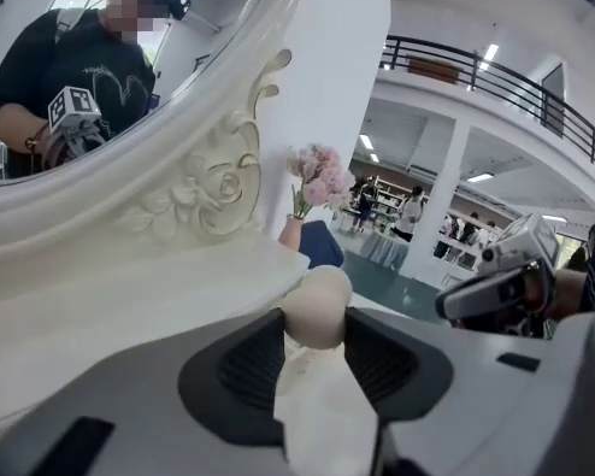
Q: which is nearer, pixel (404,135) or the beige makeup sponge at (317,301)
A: The beige makeup sponge at (317,301).
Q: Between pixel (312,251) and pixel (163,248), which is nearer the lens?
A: Pixel (163,248).
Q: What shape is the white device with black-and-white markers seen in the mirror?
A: roughly a cube
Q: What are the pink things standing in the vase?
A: flowers
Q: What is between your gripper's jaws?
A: a pale beige, rounded object
